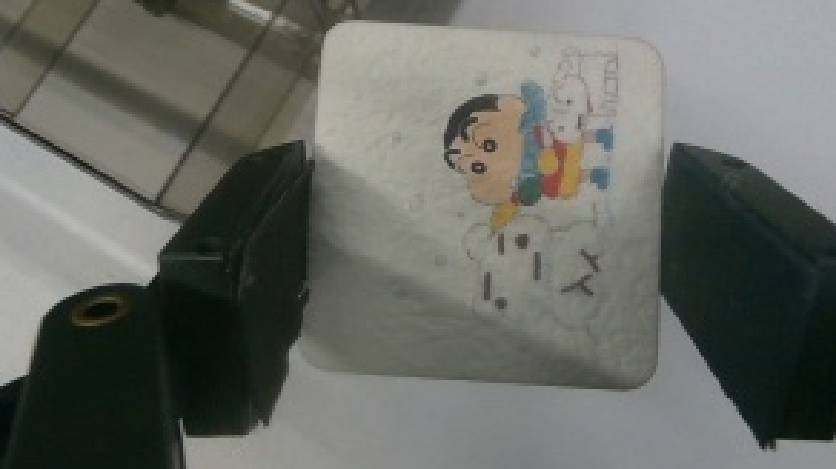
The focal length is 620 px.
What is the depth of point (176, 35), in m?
0.269
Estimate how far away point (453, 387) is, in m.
0.212
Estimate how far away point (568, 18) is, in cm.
25.7
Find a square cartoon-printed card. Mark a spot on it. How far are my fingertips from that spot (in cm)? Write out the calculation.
Where the fingertips would meet: pixel (472, 193), depth ≈ 11.2 cm
Square cartoon-printed card: pixel (488, 141), depth ≈ 8.7 cm
Forward = object depth − fingertip depth = 8.7 − 11.2 = -2.5 cm
Right of the fingertips ≈ 0.0 cm
Down from the fingertips ≈ -0.9 cm
Straight-line distance = √(forward² + right² + down²) = √((-2.5)² + 0.0² + (-0.9)²) = 2.7 cm
